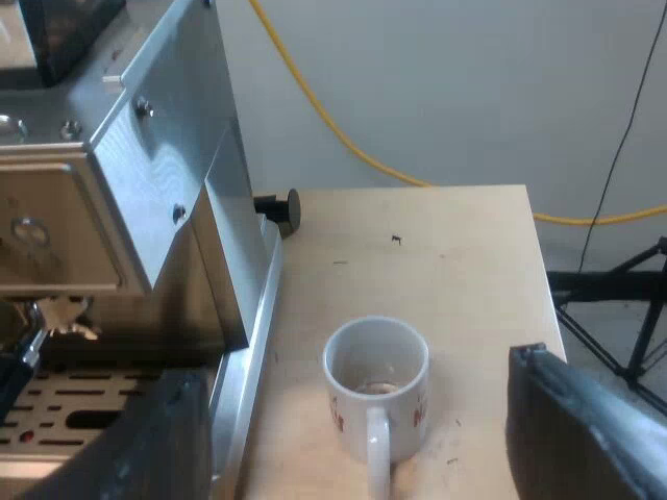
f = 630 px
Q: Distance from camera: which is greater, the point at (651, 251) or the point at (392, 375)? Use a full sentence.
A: Comparing the point at (392, 375) and the point at (651, 251), the more distant object is the point at (651, 251).
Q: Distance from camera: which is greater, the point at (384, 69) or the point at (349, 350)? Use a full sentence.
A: Comparing the point at (349, 350) and the point at (384, 69), the more distant object is the point at (384, 69).
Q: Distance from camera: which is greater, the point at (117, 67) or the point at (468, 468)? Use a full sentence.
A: Comparing the point at (468, 468) and the point at (117, 67), the more distant object is the point at (468, 468).
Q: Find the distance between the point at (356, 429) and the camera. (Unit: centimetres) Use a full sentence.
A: The z-distance from the camera to the point at (356, 429) is 48.9 cm.
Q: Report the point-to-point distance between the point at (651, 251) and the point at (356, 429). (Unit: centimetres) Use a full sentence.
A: distance from the point at (651, 251) to the point at (356, 429) is roughly 103.6 cm
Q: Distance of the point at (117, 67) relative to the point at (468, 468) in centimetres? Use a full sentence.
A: The point at (468, 468) and the point at (117, 67) are 39.0 cm apart.
